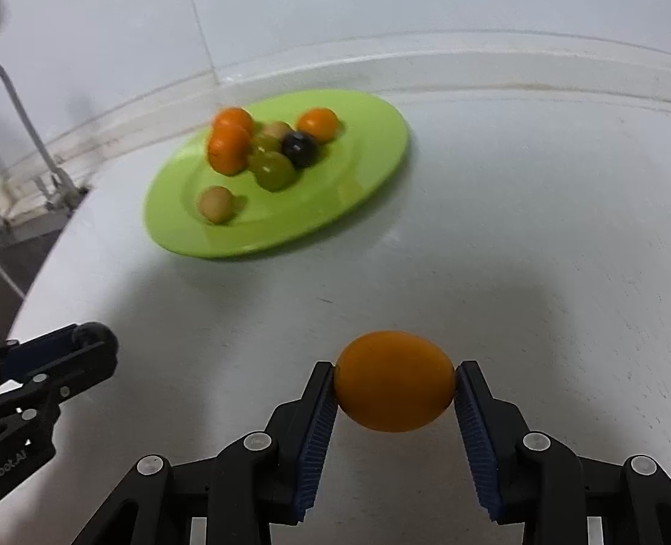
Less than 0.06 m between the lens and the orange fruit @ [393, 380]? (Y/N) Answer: N.
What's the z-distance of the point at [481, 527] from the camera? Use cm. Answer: 11.2 cm from the camera.
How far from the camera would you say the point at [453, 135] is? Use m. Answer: The camera is 0.280 m from the point at [453, 135].
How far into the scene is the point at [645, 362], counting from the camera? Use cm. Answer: The point at [645, 362] sits about 13.1 cm away.
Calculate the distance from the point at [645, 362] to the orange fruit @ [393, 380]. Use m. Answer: approx 0.137 m
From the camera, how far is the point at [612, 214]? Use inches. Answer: 7.6 in from the camera.
